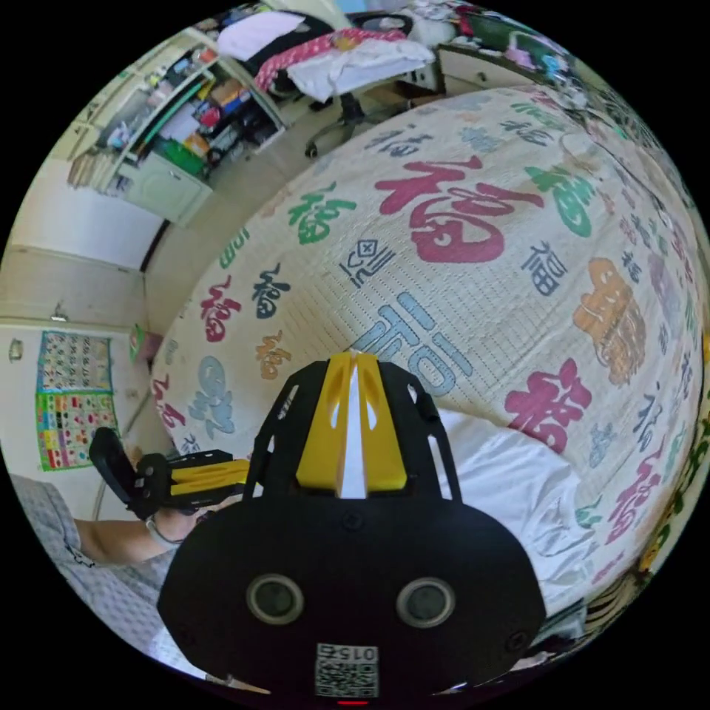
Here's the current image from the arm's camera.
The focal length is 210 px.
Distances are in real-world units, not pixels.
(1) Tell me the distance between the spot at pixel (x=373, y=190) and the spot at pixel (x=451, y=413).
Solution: approx. 303 millimetres
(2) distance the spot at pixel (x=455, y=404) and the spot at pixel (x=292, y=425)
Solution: approx. 182 millimetres
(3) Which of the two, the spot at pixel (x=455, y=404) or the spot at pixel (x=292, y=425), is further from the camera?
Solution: the spot at pixel (x=455, y=404)
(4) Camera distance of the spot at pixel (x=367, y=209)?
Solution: approx. 234 millimetres
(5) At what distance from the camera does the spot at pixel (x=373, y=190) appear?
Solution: approx. 231 millimetres
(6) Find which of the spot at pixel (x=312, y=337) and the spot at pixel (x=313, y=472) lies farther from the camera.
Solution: the spot at pixel (x=312, y=337)
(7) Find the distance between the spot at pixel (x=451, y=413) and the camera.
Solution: approx. 201 millimetres
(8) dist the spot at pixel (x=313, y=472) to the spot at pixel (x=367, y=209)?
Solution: approx. 296 millimetres
